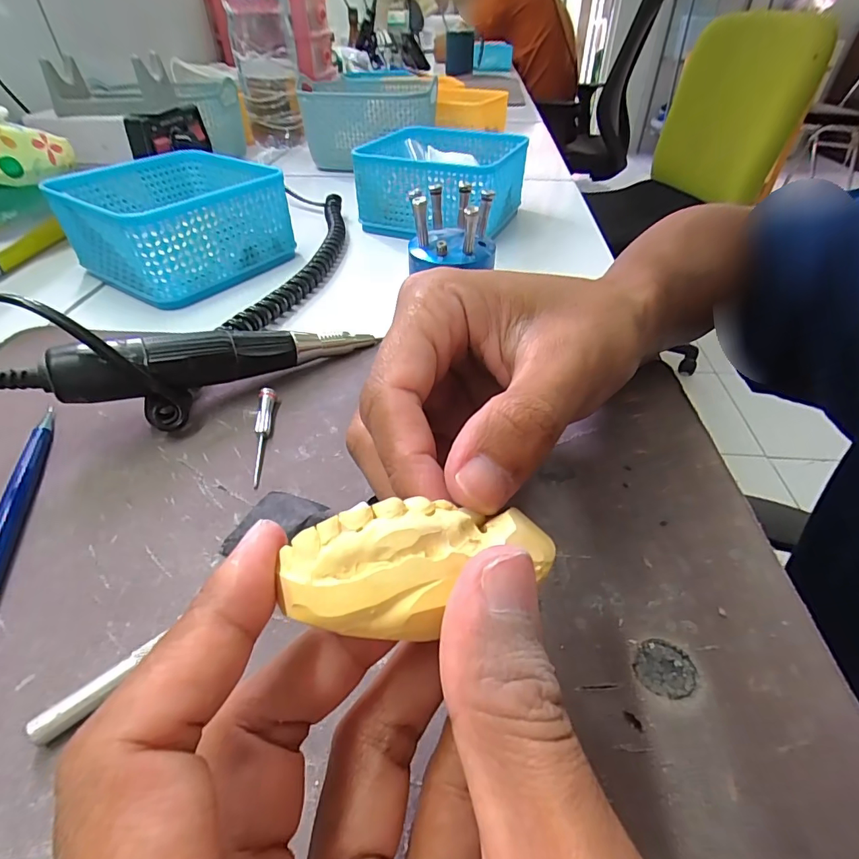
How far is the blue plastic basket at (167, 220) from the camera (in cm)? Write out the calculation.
Edges: (71, 248), (287, 201)
Real size across the line of sight ≈ 17.4 cm
Size in pixels = sqrt((287 - 71)^2 + (248 - 201)^2) = 221 px
Focal length ≈ 460 px
Depth = focal length * real size / size in pixels = 460 * 17.4 / 221 = 36.2 cm
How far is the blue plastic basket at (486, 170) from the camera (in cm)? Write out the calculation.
Edges: (354, 180), (523, 180)
Real size across the line of sight ≈ 15.9 cm
Size in pixels = 523 - 354 = 169 px
Depth = focal length * real size / size in pixels = 460 * 15.9 / 169 = 43.3 cm
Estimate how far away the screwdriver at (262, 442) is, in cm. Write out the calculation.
Edges: (269, 387), (255, 490)
Real size across the line of sight ≈ 4.9 cm
Size in pixels = sqrt((269 - 255)^2 + (490 - 387)^2) = 104 px
Depth = focal length * real size / size in pixels = 460 * 4.9 / 104 = 21.7 cm
